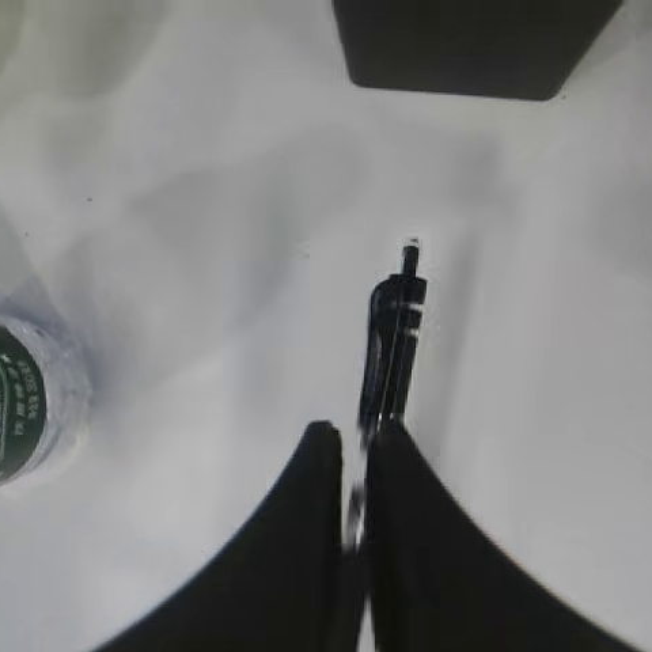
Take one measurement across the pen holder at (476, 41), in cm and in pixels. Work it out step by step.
Real size ≈ 7.2 cm
Edges: (344, 50), (587, 50)
Size in pixels = 587 - 344 = 243 px
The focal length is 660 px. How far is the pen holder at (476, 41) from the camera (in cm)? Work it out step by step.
Depth = focal length × real size / size in pixels = 660 × 7.2 / 243 = 19.6 cm
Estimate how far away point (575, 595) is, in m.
0.239
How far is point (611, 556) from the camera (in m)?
0.237
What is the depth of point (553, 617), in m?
0.064
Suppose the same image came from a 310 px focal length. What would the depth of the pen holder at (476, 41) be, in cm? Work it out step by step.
Depth = focal length × real size / size in pixels = 310 × 7.2 / 243 = 9.2 cm
